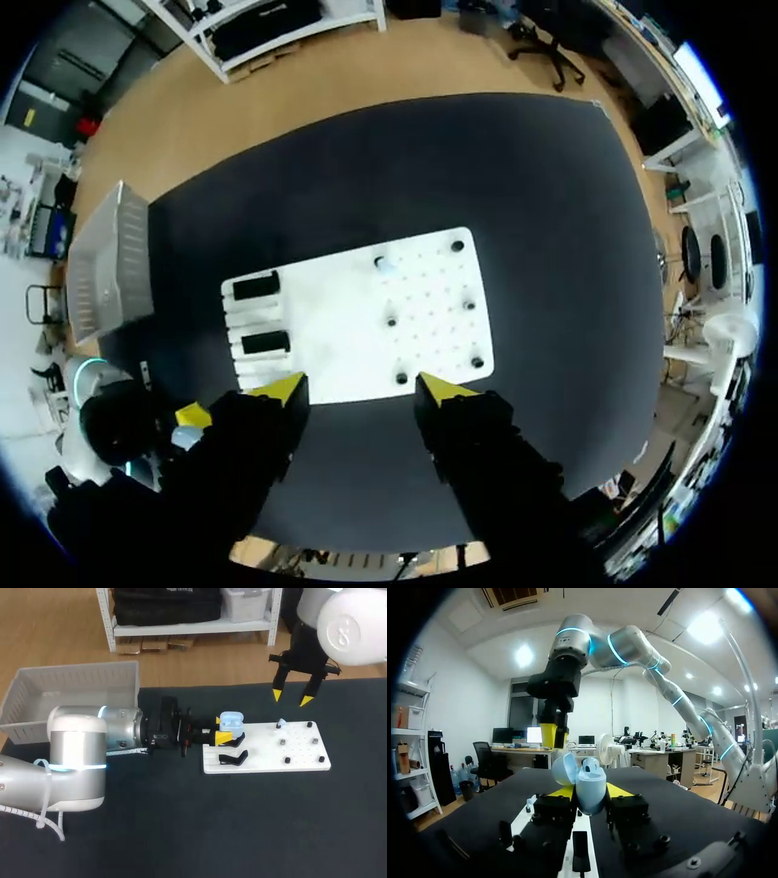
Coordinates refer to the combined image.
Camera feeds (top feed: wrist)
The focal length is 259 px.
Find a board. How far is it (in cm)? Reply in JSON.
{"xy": [366, 319], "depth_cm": 26.2}
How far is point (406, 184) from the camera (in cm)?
26.9
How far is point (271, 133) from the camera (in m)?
1.114
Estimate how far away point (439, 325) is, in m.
0.254
